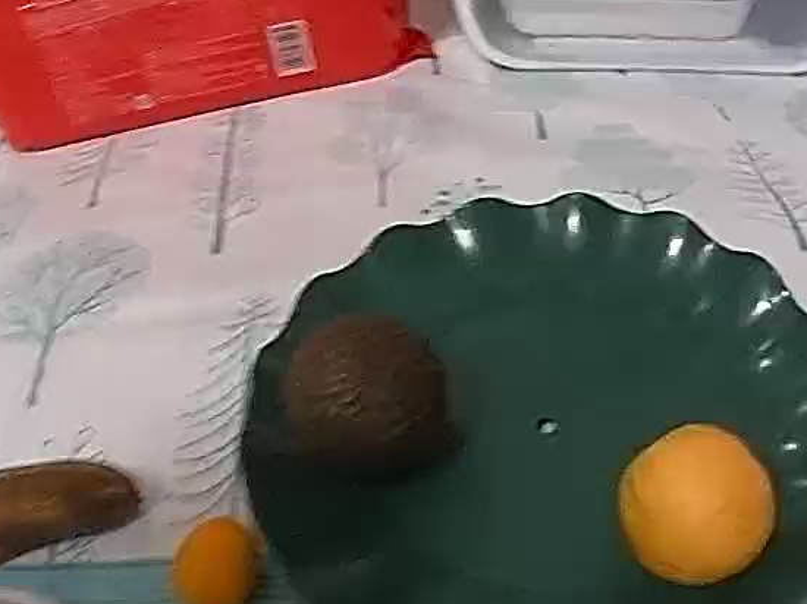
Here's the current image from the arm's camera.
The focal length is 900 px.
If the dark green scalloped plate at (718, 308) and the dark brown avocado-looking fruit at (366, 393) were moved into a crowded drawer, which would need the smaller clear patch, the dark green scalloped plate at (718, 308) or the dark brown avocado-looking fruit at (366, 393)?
The dark brown avocado-looking fruit
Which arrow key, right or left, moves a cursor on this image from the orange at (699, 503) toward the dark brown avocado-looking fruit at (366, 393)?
Left
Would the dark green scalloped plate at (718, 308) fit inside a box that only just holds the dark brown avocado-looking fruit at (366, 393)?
No
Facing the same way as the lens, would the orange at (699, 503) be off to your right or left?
Right
